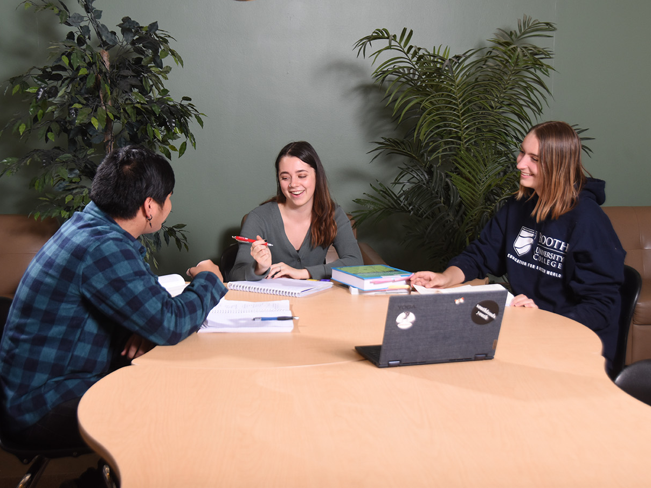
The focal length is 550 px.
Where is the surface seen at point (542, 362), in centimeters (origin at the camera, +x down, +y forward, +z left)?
(29, 132, -52)

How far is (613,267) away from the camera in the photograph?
6.23 feet

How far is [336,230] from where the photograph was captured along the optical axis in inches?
106

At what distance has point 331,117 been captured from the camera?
4.00 metres

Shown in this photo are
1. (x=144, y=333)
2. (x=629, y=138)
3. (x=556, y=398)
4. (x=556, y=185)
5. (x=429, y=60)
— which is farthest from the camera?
(x=629, y=138)

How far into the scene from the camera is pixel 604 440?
0.95 meters

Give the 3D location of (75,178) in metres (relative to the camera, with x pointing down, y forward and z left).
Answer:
(-0.35, 2.94, 1.35)

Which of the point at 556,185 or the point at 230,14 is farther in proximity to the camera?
the point at 230,14

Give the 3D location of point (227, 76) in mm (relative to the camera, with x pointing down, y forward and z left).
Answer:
(-1180, 3853, 689)

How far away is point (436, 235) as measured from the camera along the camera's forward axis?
3.64 metres

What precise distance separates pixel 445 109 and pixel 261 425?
9.34ft

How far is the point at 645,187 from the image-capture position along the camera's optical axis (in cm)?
435

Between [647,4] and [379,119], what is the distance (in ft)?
7.35

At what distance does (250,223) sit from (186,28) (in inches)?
73.9

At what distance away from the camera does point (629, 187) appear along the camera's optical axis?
4.35 meters

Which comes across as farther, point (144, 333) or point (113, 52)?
point (113, 52)

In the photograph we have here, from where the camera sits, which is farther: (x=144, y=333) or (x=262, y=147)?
(x=262, y=147)

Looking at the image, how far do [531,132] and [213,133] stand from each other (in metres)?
2.45

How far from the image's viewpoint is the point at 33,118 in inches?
116

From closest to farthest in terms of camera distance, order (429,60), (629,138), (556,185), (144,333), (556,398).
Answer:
1. (556,398)
2. (144,333)
3. (556,185)
4. (429,60)
5. (629,138)

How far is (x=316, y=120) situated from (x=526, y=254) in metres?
2.25

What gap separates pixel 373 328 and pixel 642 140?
3.74 metres

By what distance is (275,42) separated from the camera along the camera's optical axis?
387 centimetres
